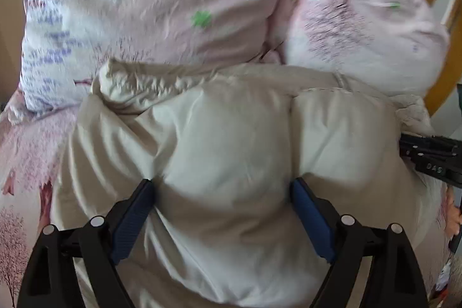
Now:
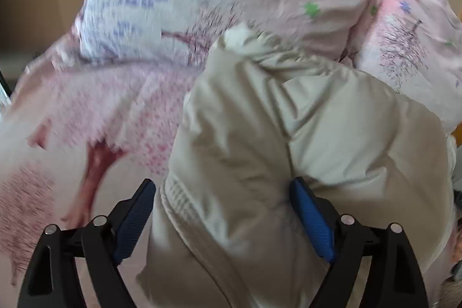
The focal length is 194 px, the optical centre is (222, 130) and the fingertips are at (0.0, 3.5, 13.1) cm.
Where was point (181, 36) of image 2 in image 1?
[89, 82]
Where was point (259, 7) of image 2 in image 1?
[144, 35]
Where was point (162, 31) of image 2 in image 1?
[74, 81]
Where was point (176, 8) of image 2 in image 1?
[78, 58]
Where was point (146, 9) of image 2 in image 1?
[59, 64]
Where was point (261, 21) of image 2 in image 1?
[149, 48]
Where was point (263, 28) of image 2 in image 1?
[152, 55]
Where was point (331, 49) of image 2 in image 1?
[240, 51]
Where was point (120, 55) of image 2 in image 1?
[54, 105]
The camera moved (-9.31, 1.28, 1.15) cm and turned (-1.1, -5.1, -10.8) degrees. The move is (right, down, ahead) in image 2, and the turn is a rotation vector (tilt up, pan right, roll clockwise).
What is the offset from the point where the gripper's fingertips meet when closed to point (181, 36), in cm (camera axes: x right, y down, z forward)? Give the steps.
Match in image 1: (89, 82)
Lens distortion: too large to triangulate
Depth ~ 20.6 cm
Right of the camera ~ -4.8 cm
Down from the camera ~ -11.1 cm
Offset = (right, down, depth) - fingertips = (-4.8, -11.1, 20.6) - (0.0, 3.5, 13.1) = (-4.8, -14.6, 7.5) cm
Would closing now pinch that exact spot? no
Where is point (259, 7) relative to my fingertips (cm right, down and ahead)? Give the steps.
Match in image 1: (144, 35)
Lens distortion: too large to triangulate
Depth ~ 18.6 cm
Right of the camera ~ 4.2 cm
Down from the camera ~ -14.2 cm
Offset = (right, down, depth) - fingertips = (4.2, -14.2, 18.6) - (0.0, 3.5, 13.1) = (4.2, -17.7, 5.5) cm
Would closing now pinch that exact spot? no
